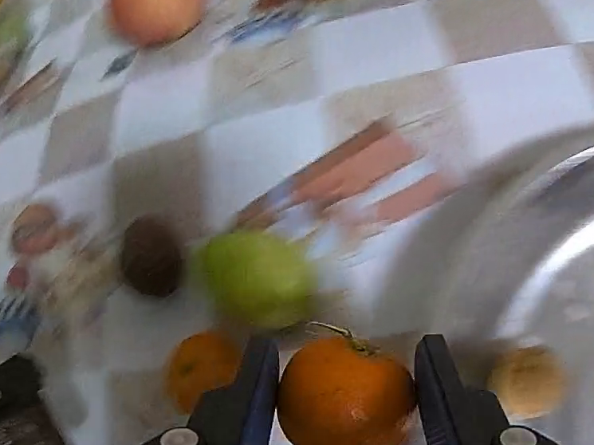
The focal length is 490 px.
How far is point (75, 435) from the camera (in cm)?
21.2
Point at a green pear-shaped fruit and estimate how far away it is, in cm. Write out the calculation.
Position in the image: (257, 278)
Endpoints: (203, 279), (314, 279)
Apparent size = 314 − 203 = 111 px
True size ≈ 4.6 cm
Depth = focal length × true size ÷ apparent size = 490 × 4.6 ÷ 111 = 20.3 cm
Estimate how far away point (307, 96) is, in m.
0.251
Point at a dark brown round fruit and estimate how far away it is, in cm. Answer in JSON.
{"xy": [151, 260], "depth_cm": 21.0}
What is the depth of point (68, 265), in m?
0.254
